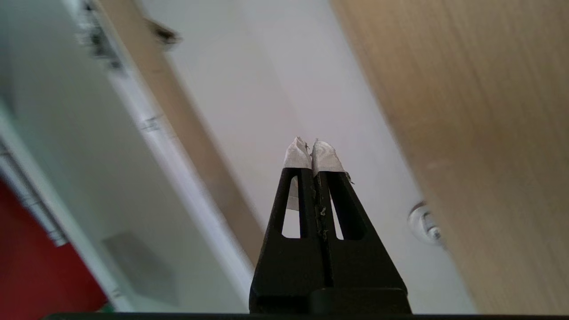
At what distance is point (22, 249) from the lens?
0.625 m

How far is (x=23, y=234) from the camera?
63.1 centimetres

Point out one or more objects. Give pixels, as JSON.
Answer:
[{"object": "wood-toned panel", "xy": [479, 110]}]

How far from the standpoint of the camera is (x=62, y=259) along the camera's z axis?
67.4 cm

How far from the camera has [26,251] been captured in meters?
0.629

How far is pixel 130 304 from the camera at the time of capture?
0.594 meters
